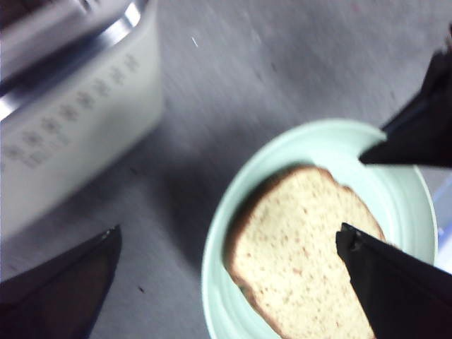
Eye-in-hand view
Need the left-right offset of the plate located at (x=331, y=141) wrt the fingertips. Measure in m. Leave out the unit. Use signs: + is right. +0.066
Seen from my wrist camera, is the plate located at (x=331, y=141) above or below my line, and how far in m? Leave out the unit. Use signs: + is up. +0.015
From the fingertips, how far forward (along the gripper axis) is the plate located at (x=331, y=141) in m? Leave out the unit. 0.088
